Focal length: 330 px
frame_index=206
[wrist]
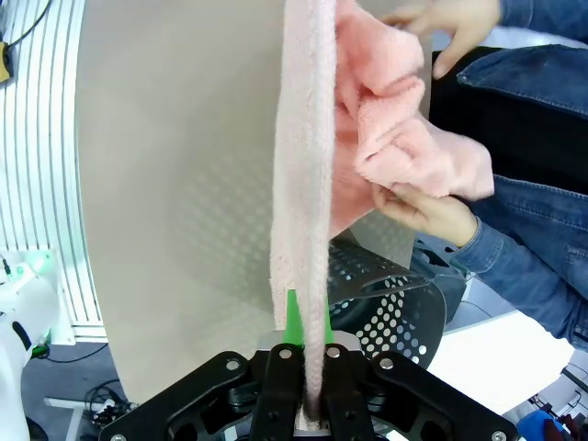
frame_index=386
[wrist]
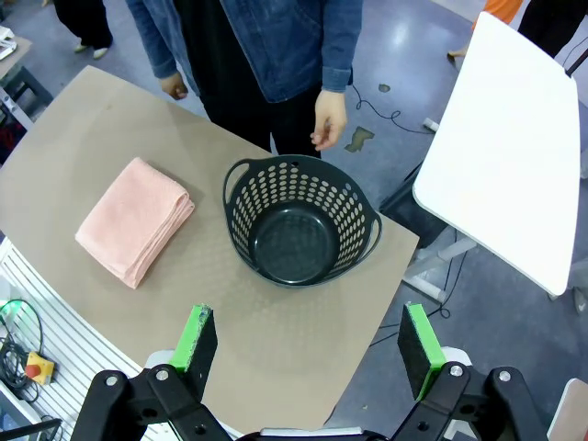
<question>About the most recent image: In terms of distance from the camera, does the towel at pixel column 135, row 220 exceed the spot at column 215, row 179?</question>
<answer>nope</answer>
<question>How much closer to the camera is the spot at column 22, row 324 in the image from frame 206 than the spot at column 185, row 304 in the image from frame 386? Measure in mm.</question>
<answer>248mm</answer>
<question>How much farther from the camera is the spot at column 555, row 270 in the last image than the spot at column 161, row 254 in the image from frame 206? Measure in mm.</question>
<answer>275mm</answer>
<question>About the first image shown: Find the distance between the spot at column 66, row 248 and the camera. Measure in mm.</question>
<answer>584mm</answer>
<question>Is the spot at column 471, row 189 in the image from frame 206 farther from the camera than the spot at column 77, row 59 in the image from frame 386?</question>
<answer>nope</answer>
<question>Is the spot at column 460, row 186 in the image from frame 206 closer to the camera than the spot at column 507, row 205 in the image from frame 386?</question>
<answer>yep</answer>
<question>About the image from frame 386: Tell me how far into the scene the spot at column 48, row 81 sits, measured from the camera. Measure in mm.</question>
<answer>1939mm</answer>
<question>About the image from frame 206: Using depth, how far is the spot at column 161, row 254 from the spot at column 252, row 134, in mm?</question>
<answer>240mm</answer>
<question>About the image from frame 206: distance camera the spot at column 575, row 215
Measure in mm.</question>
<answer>323mm</answer>
